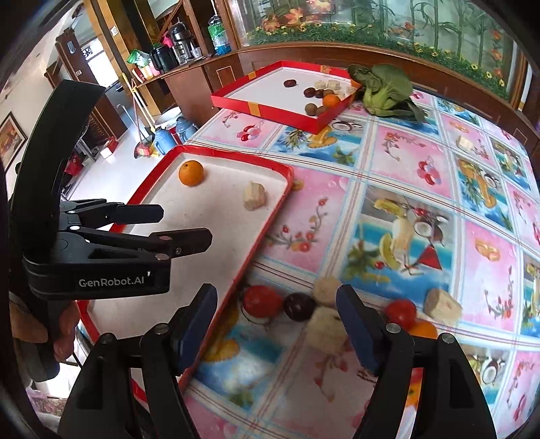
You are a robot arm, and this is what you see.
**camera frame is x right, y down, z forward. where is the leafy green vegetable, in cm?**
18.7, -24.5, 25.4

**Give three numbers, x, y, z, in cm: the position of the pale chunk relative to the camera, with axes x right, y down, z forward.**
-2.3, -3.8, 21.7

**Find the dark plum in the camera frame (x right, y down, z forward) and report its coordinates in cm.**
1.9, 6.0, 15.9

